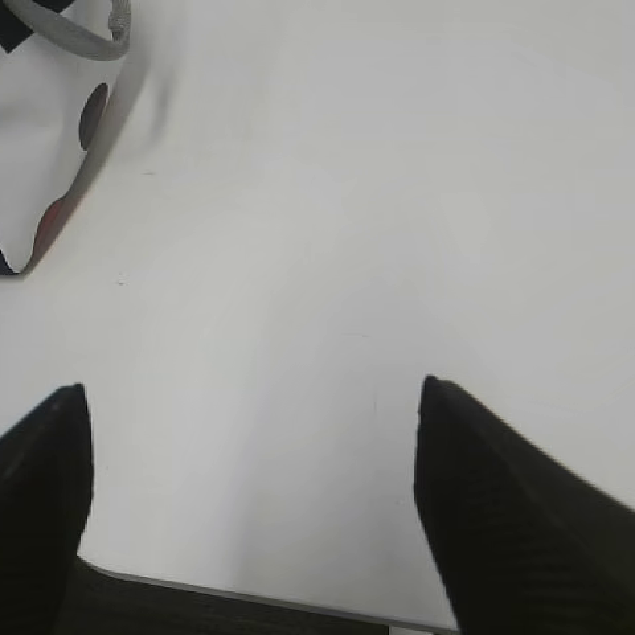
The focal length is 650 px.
From the fingertips, how far forward (along the gripper axis) is the grey strap handle? Answer in a sentence. In the gripper's forward direction, the gap from the tips to the grey strap handle measures 301 millimetres.
Along the tool's up/down axis, how far is the grey strap handle from the gripper's pointing line? Answer in a sentence. In the wrist camera image, the vertical offset of the grey strap handle from the gripper's pointing line is 56 millimetres up.
From the wrist camera view, is the grey strap handle on the gripper's left side? yes
